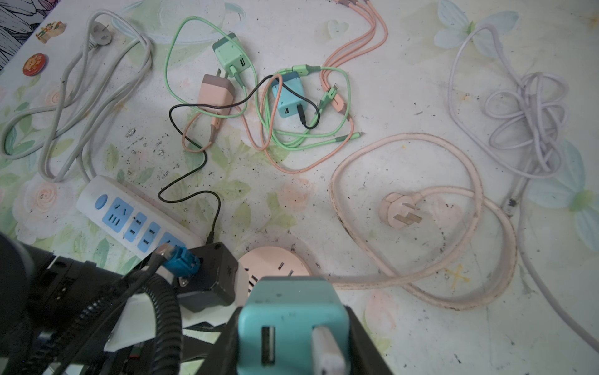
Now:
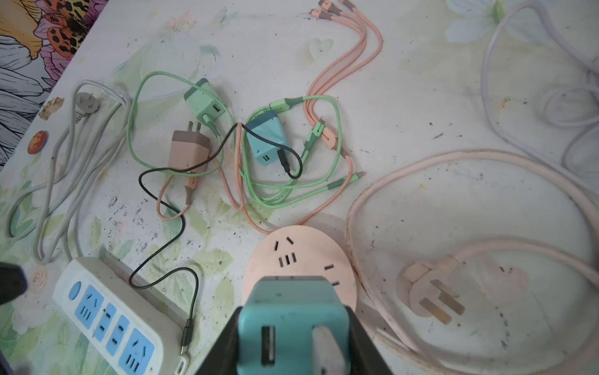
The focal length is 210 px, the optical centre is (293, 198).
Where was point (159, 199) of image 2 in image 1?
[184, 134]
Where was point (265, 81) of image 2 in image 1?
[287, 47]
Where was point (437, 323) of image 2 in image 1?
[403, 237]
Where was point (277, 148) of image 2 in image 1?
[298, 103]
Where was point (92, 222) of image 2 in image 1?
[108, 149]
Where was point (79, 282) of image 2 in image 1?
[105, 195]
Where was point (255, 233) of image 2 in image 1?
[272, 170]
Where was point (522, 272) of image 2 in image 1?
[458, 207]
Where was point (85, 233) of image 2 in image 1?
[100, 158]
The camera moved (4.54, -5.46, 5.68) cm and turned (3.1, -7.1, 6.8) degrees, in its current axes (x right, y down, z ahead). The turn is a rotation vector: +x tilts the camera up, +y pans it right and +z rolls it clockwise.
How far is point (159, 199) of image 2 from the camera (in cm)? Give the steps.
In image 1: (184, 134)
Lens distortion: small
Without the rotation = (184, 134) rotated by (-3.1, 7.1, -6.8) degrees = (211, 160)
Shift in x = 211 − 159 = 52 px
Pixels from centre = 211 − 293 = -82 px
Depth = (focal length × move right − pixels from centre × move ahead) ÷ shift = (210 × 4.54 − (-82) × 5.68) ÷ 52 = (953.4 − (-465.76)) ÷ 52 = 1419.16 ÷ 52 = 27.3 cm
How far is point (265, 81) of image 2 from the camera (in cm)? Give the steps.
In image 1: (287, 47)
Lens distortion: small, but non-square pixels can throw off triangulation
Depth ≈ 28.8 cm
